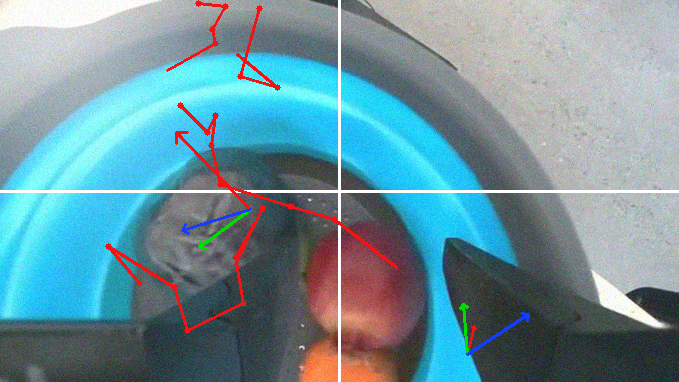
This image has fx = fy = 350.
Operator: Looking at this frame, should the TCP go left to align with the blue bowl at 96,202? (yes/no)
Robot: Yes.
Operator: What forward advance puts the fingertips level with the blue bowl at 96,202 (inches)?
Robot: About 1.1 inches.
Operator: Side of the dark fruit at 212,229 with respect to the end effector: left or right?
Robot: Left.
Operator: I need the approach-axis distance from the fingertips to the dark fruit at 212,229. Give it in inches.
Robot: About 0.4 inches.
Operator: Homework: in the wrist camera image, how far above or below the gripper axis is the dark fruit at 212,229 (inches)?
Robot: Up by 0.1 inches.
